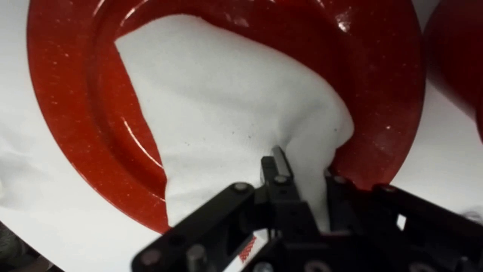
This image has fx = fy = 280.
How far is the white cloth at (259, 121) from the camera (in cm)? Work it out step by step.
Actual size ≈ 13.7 cm
Edge pixels: (145, 119), (352, 124)
Apparent size = √((352 − 145)² + (124 − 119)²) = 207 px
Distance = focal length × actual size ÷ apparent size = 280 × 13.7 ÷ 207 = 18.5 cm
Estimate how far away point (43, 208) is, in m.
0.328
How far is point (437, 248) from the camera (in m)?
0.103
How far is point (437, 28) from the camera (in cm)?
14.9
